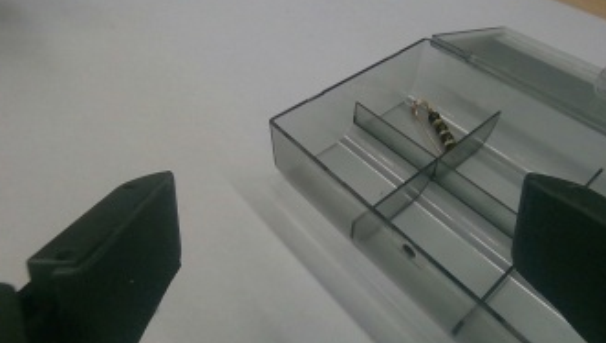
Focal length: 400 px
Input: Need depth of the spot at pixel (398,307) from the camera. In millimetres, please. A rough figure will do.
Output: About 181 millimeters
Input: Tell me: the spot at pixel (257,336) or the spot at pixel (26,178), which is nearer the camera?
Output: The spot at pixel (257,336)
Input: Farther one, the spot at pixel (409,257) or the spot at pixel (432,21)?
Output: The spot at pixel (432,21)
